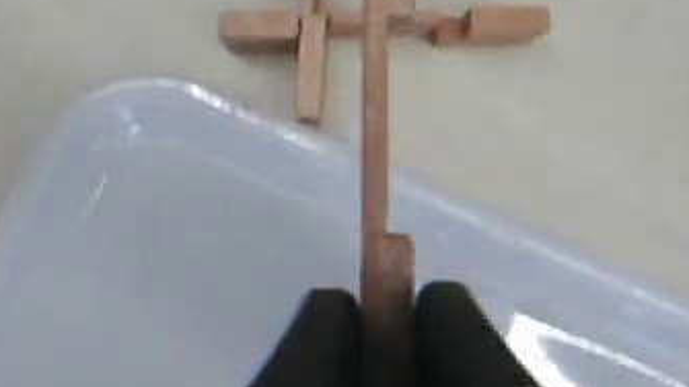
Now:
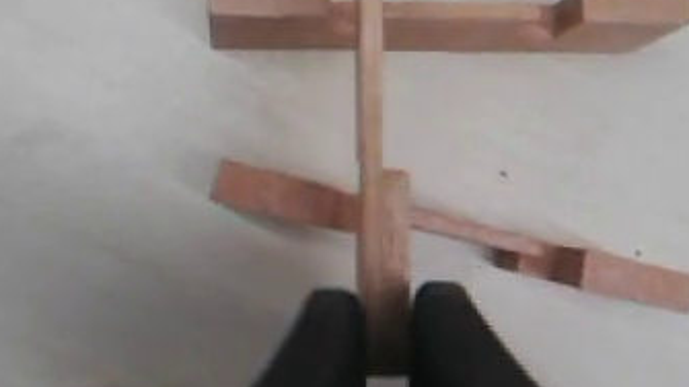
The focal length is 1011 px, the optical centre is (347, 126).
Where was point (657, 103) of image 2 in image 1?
out of view
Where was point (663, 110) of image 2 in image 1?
out of view
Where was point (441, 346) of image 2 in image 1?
on the gripper
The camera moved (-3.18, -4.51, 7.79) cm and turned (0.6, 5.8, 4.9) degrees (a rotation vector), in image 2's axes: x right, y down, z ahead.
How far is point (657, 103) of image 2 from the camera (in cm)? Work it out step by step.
In image 1: out of view, so can't triangulate
Depth: about 18.6 cm
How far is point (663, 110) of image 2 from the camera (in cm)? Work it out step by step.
In image 1: out of view, so can't triangulate
Depth: about 18.6 cm
